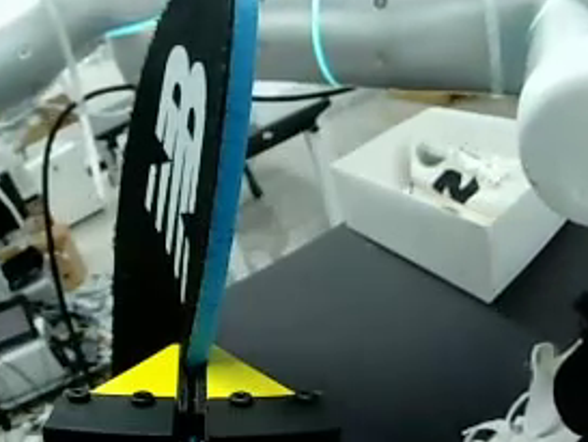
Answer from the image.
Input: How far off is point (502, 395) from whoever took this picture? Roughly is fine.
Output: That's 0.5 m.
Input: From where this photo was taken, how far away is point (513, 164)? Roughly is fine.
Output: It's roughly 0.8 m from the lens.
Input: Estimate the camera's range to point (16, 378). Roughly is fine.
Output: Its depth is about 1.6 m.
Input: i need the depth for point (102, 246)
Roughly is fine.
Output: Its depth is about 3.1 m.
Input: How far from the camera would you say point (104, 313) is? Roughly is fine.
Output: Its depth is about 2.1 m.
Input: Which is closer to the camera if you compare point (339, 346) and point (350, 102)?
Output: Point (339, 346) is closer.
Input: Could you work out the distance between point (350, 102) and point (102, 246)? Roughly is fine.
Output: About 2.6 m, straight-line.
